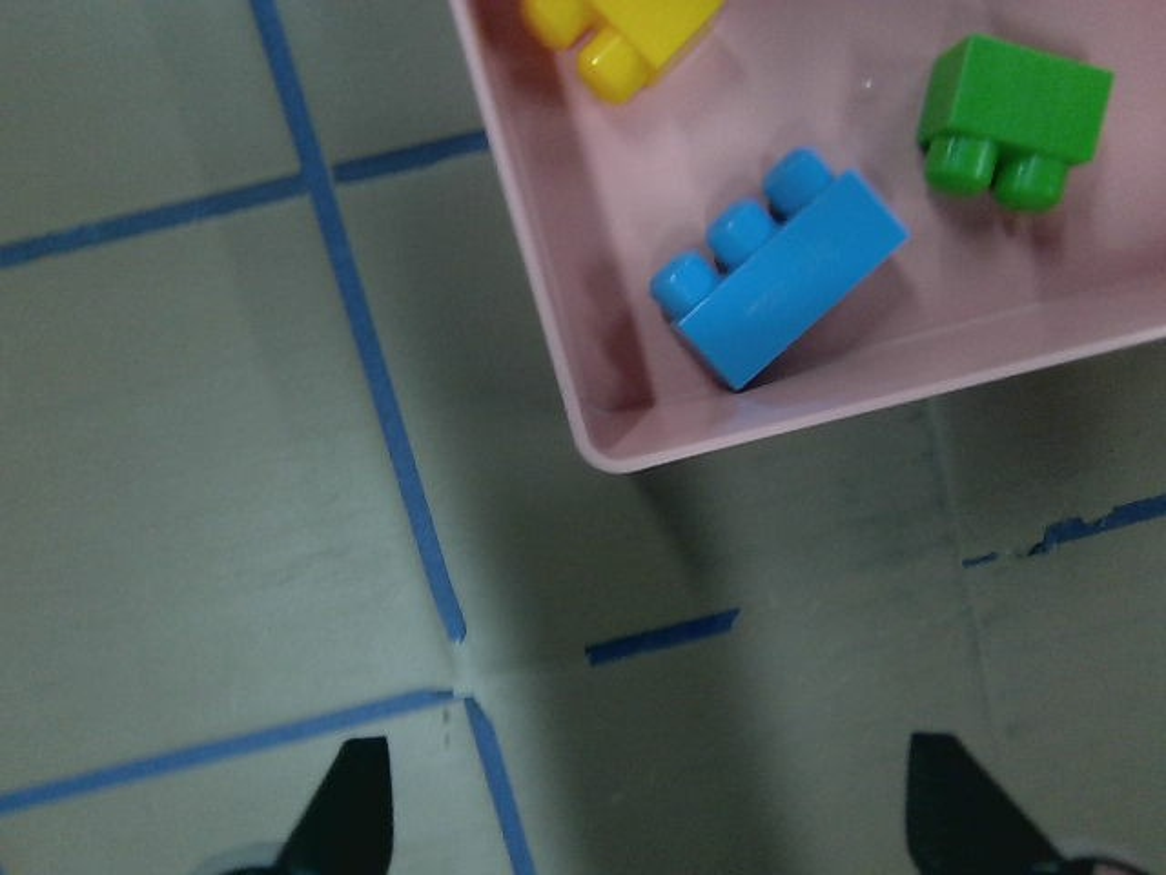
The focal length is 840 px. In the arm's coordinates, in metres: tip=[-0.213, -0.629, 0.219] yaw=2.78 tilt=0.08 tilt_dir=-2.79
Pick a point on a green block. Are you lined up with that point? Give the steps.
Green block: at (1013, 113)
Spot straight below the gripper: (590, 537)
Gap right in the picture ≈ 0.170 m
Gap up in the picture ≈ 0.175 m
Picture right, in the arm's axes = (cos(yaw), sin(yaw)) = (cos(2.78), sin(2.78)) = (-0.935, 0.354)
Picture up, in the arm's axes = (-sin(yaw), cos(yaw)) = (-0.354, -0.935)
Move = gap right × picture right + gap up × picture up = 0.170 × (-0.935, 0.354) + 0.175 × (-0.354, -0.935) = (-0.221, -0.103) m
New position = tip + move = (-0.213, -0.629) + (-0.221, -0.103) = (-0.434, -0.732) m
Length of the move = √((-0.221)² + (-0.103)²) = 0.244 m
Lined up (within 0.02 m)? 0.244 ≥ 0.02, so no
